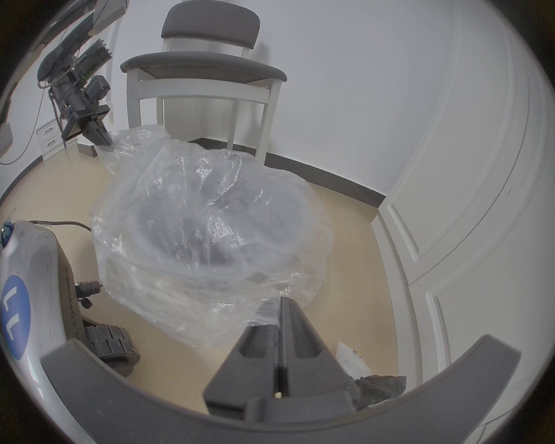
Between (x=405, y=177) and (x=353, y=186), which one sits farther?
(x=353, y=186)

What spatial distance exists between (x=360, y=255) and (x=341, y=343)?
32.7 centimetres

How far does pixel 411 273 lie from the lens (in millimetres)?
326

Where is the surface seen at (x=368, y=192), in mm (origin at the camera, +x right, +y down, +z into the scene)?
(533, -174, 786)

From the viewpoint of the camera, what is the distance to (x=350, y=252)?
0.499 m

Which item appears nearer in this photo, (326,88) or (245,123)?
(326,88)

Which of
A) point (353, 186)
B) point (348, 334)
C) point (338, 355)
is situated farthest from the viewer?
point (353, 186)

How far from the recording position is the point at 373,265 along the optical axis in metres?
0.474

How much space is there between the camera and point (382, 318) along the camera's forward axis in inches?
12.98

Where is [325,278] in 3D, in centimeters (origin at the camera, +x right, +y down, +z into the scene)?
(13.6, 16.0, 39.8)

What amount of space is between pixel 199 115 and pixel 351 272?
1.059m

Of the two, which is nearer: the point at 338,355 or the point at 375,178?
the point at 338,355

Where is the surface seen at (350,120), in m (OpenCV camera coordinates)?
(0.350, -0.485, 0.588)

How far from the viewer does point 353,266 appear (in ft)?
1.489

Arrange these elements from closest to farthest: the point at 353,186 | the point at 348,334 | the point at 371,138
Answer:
the point at 348,334 → the point at 371,138 → the point at 353,186

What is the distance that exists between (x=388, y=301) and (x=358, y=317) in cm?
14.6

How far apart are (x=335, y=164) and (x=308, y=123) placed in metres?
0.253

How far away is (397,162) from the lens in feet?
2.072

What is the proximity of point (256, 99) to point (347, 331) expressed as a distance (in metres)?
0.617

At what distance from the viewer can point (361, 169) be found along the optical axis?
72.0 centimetres

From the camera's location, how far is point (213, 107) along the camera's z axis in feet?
2.195

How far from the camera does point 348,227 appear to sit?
609 mm

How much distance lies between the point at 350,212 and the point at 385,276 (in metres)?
0.350
